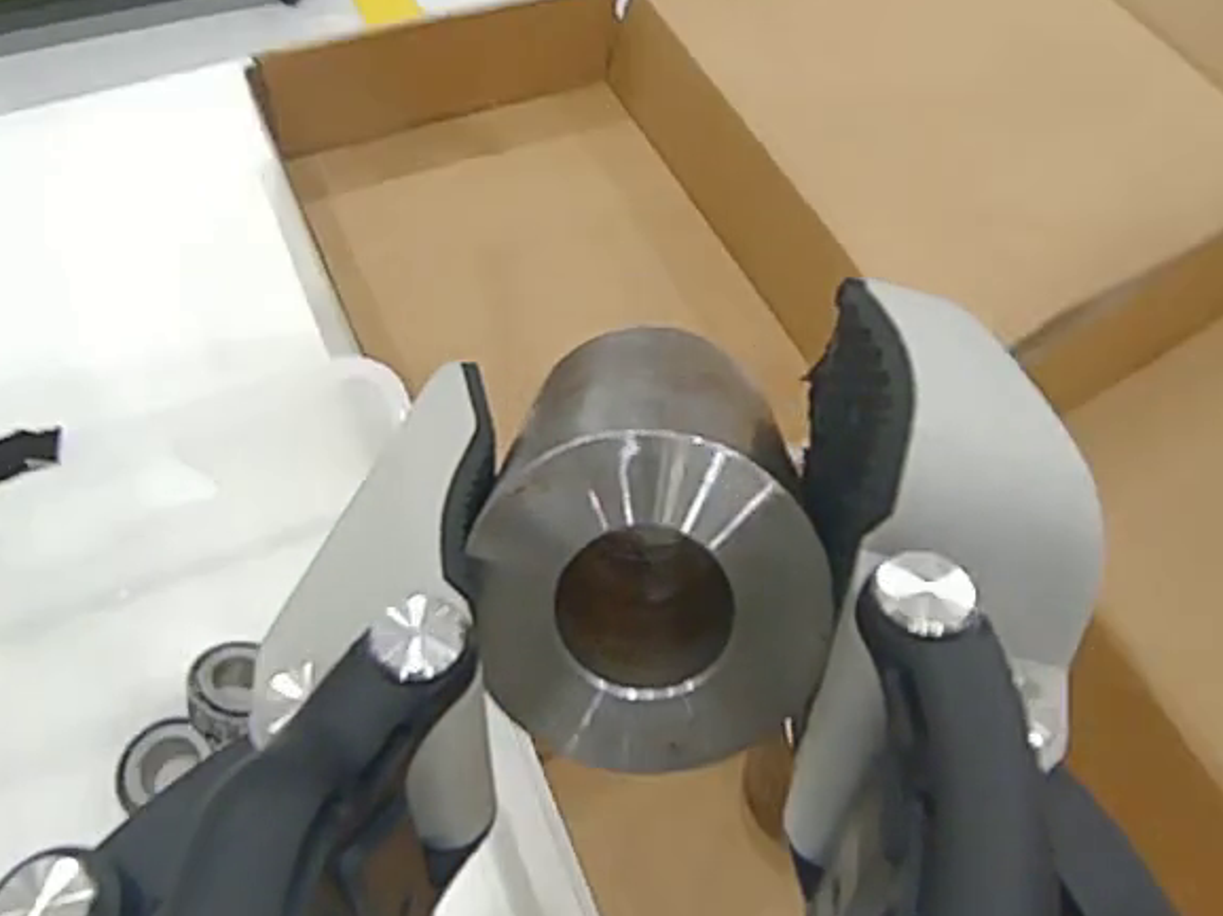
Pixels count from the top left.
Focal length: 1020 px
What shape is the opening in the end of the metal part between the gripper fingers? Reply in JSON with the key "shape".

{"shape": "round"}

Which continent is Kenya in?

Kenya is in Africa.

From this photo, how wide is the grey metal cylinder near <659, 582>? Answer in centimetres.

~3.5 cm

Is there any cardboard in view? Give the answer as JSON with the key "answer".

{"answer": "yes"}

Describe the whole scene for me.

A gripper with grey and black fingers is holding a thick, hollow metal cylinder above a shallow cardboard box. More cardboard compartments are on the right, and on the left is a white surface with some cloudy, see-through plastic and two small metal rings.

What depth would a depth sensor at the camera report for the grey metal cylinder near <659, 582>? Answer in centimetres.

~11.0 cm

Next: overall length of the grey metal cylinder near <659, 582>. Answer in centimetres.

~5.2 cm

